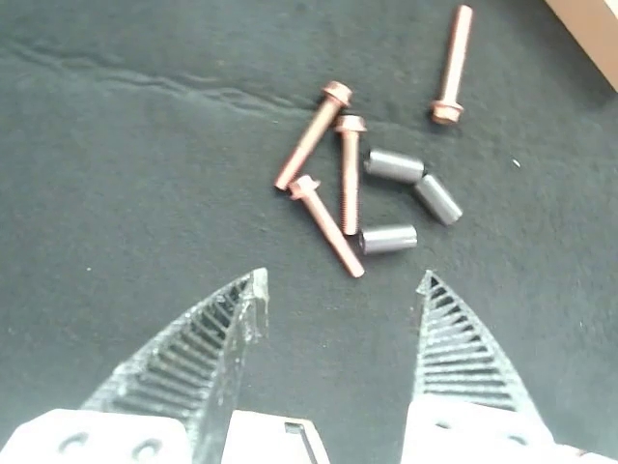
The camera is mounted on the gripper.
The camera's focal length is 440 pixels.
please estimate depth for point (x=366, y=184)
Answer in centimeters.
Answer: 29.0
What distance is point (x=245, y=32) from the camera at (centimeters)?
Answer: 28.1
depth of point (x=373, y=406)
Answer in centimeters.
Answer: 29.7
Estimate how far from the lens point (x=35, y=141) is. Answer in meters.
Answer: 0.275
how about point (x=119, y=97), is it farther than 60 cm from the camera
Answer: No.
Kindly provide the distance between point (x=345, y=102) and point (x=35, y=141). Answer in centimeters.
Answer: 19.5
